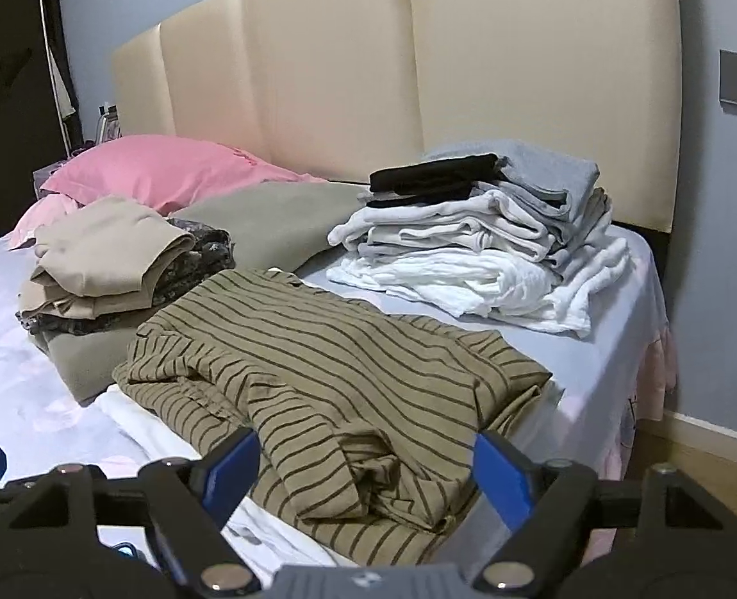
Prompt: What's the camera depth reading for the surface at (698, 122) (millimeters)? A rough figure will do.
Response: 587

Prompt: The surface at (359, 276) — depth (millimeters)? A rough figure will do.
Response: 580

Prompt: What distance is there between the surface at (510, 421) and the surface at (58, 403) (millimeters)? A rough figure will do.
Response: 450

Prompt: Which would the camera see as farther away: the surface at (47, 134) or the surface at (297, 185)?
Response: surface at (47, 134)

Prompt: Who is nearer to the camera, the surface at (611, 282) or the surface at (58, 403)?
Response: surface at (58, 403)

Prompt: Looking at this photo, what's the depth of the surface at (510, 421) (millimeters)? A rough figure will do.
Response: 287

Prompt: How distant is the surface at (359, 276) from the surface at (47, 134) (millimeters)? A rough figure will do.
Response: 2205

